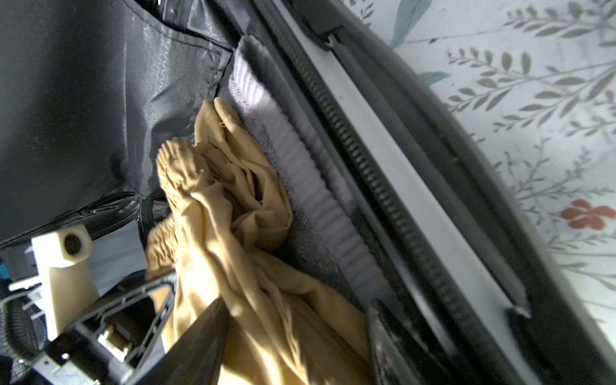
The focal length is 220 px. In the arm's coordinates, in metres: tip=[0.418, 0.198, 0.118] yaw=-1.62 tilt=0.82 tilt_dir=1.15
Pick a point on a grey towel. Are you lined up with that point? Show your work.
Grey towel: pixel (326, 249)
Going straight down, the gripper lands at: (295, 311)
Gap right in the picture ≈ -0.004 m
Gap up in the picture ≈ 0.017 m
Picture right, in the arm's axes = (cos(yaw), sin(yaw)) = (cos(-1.62), sin(-1.62)) = (-0.049, -0.999)
Picture up, in the arm's axes = (-sin(yaw), cos(yaw)) = (0.999, -0.049)
Move = gap right * picture right + gap up * picture up = -0.004 * (-0.049, -0.999) + 0.017 * (0.999, -0.049) = (0.017, 0.003) m
New position = tip + move = (0.418, 0.198) + (0.017, 0.003) = (0.435, 0.201) m
Distance to move = sqrt(0.017^2 + 0.003^2) = 0.017 m
Lined up (within 0.02 m)? 0.017 < 0.02, so yes
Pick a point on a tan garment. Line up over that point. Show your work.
Tan garment: pixel (296, 334)
Going straight down, the gripper lands at: (295, 311)
Gap right in the picture ≈ 0.009 m
Gap up in the picture ≈ 0.000 m
Picture right, in the arm's axes = (cos(yaw), sin(yaw)) = (cos(-1.62), sin(-1.62)) = (-0.049, -0.999)
Picture up, in the arm's axes = (-sin(yaw), cos(yaw)) = (0.999, -0.049)
Move = gap right * picture right + gap up * picture up = 0.009 * (-0.049, -0.999) + 0.000 * (0.999, -0.049) = (0.000, -0.009) m
New position = tip + move = (0.418, 0.198) + (0.000, -0.009) = (0.418, 0.189) m
Distance to move = sqrt(0.000^2 + (-0.009)^2) = 0.009 m
Lined up before the move (within 0.02 m)? 0.009 < 0.02, so yes
